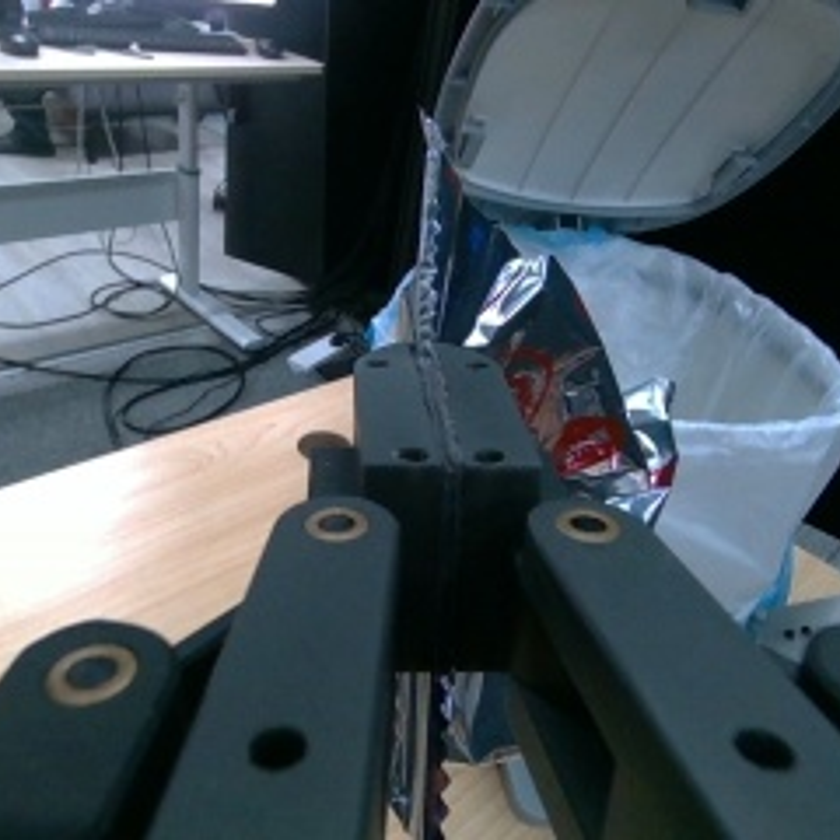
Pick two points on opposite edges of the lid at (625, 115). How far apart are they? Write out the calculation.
Real span ~ 19.3 cm
Opposite edges: (435, 115), (831, 115)
Span in the image = 831 - 435 = 396 px
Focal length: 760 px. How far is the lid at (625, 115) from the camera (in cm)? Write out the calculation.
Depth = focal length * real span / span in the image = 760 * 19.3 / 396 = 37.0 cm
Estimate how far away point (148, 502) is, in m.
0.574
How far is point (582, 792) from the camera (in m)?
0.070
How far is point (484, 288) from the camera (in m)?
0.146
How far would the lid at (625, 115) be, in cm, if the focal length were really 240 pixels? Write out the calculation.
Depth = focal length * real span / span in the image = 240 * 19.3 / 396 = 11.7 cm
